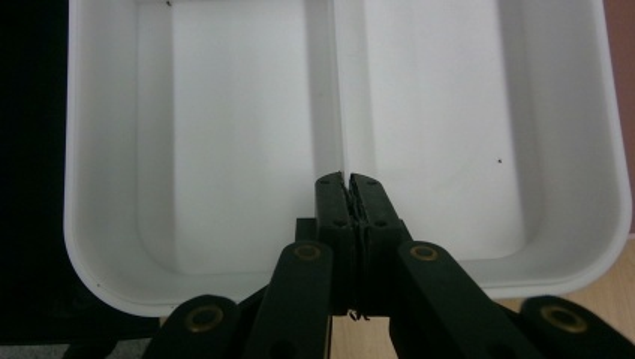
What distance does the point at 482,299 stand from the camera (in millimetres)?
58

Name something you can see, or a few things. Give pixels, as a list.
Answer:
- white box [225, 135]
